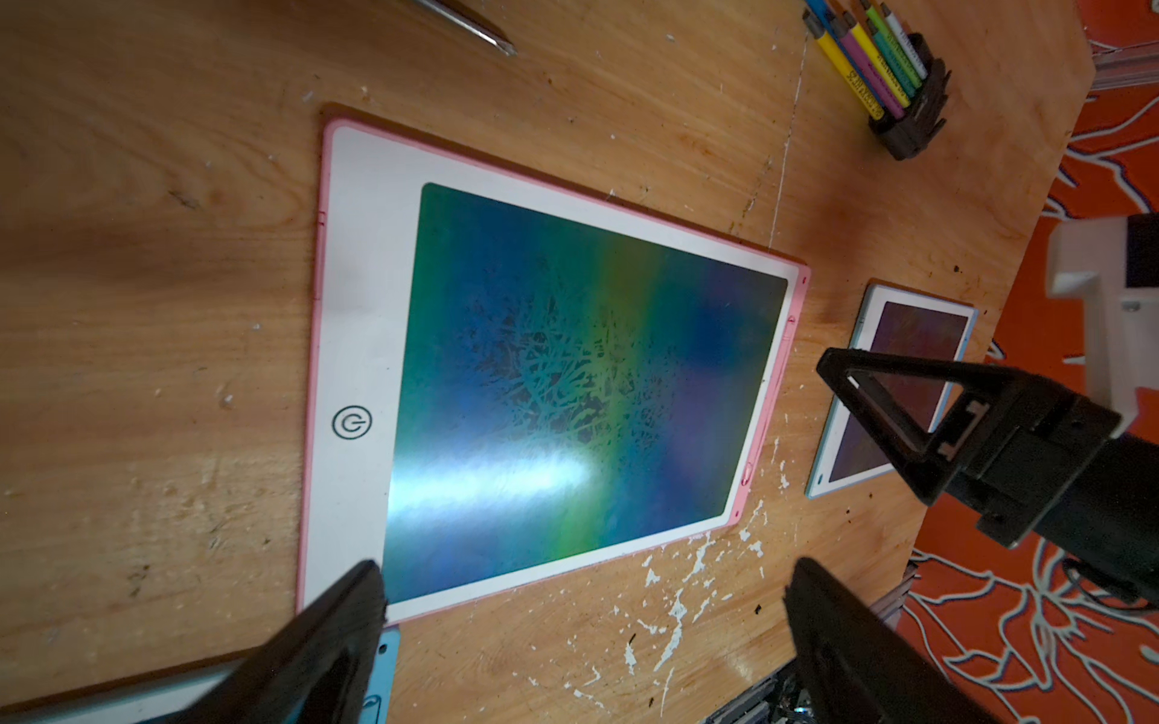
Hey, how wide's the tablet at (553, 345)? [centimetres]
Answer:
18.8 cm
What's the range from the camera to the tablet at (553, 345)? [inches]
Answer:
7.5 in
